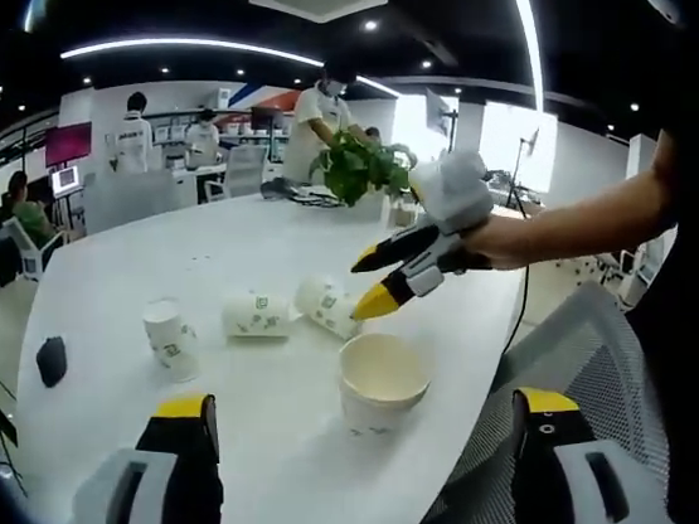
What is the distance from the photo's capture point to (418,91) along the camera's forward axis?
200.31 inches

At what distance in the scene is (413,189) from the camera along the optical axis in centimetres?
26.3

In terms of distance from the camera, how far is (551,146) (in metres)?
3.857

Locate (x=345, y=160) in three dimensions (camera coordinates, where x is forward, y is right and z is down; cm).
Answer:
(80.1, -1.4, -32.1)

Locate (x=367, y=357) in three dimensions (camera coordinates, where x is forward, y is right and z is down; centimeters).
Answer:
(21.3, 1.4, 7.9)

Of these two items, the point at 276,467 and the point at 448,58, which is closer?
the point at 276,467

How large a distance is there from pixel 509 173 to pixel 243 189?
3977mm

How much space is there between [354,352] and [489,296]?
401 mm

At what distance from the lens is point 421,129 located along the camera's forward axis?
205.48 inches

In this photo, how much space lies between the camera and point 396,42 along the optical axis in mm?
3358

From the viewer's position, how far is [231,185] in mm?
2226

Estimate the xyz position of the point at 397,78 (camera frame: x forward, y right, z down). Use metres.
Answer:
(4.700, 0.971, -3.971)

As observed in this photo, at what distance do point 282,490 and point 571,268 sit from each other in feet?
13.886

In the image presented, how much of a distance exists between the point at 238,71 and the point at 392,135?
12.427 feet

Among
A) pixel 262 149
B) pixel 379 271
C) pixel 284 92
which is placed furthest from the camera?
pixel 284 92

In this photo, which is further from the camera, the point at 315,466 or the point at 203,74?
the point at 203,74

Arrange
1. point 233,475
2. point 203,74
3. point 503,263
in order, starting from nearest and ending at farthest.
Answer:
point 233,475 → point 503,263 → point 203,74

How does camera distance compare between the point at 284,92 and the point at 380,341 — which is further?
the point at 284,92

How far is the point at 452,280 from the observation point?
1.805 ft

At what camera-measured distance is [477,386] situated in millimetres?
280

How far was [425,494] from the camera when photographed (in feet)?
0.524

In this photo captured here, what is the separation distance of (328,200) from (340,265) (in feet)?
2.133

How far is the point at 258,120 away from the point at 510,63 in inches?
169.53
